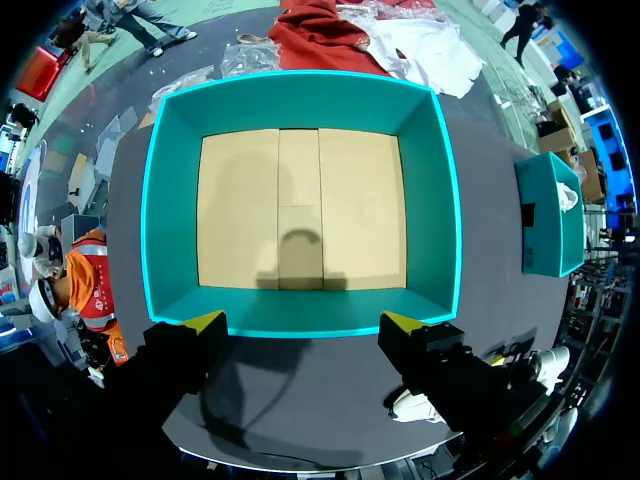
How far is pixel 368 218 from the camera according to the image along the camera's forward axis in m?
0.33

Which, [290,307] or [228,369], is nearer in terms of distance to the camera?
[290,307]

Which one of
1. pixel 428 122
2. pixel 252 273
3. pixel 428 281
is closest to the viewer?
pixel 428 122

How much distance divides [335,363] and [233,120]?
0.45 m

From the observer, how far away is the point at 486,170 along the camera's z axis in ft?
1.12

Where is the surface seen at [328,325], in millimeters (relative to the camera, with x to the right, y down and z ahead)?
(17, 90, 208)

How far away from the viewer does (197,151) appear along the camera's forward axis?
0.31 metres

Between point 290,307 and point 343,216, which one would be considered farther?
point 343,216

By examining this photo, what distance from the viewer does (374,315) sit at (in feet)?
0.74

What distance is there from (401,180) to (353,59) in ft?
0.94

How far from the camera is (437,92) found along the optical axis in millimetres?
335

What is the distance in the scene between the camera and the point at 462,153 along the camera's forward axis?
340 mm

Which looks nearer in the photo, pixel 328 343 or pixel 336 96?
pixel 336 96

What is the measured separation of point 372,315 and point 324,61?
1.518ft

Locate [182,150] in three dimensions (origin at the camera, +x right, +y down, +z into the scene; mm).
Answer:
(-199, -136, 260)

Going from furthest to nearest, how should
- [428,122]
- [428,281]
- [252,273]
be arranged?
[252,273]
[428,281]
[428,122]

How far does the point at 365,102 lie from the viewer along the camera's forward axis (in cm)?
24.7

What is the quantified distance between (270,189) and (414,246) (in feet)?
0.81

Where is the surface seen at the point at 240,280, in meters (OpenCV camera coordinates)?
(-0.116, 0.067, 0.324)

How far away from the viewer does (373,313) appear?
0.764 feet

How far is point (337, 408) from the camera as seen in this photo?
33.8cm

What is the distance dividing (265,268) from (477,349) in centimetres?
53.2

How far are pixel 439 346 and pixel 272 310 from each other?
212 millimetres
